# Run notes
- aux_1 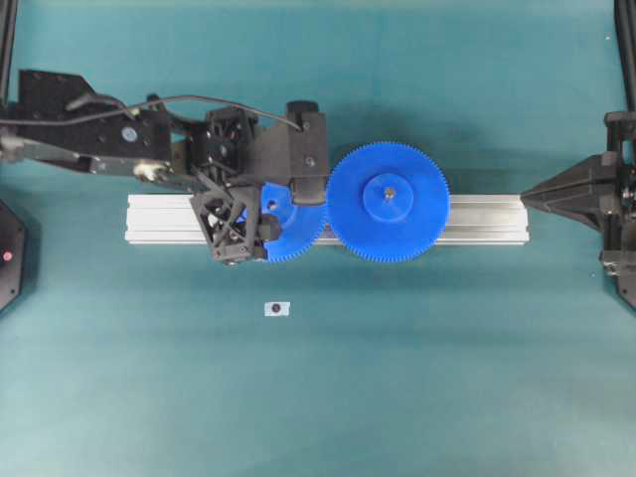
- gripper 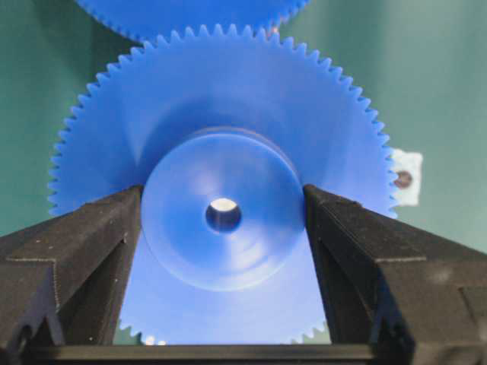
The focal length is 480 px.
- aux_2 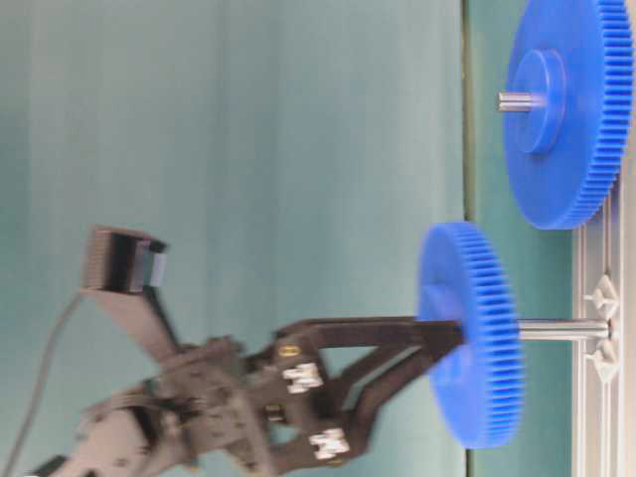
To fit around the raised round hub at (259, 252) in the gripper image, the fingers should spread 0.053 m.
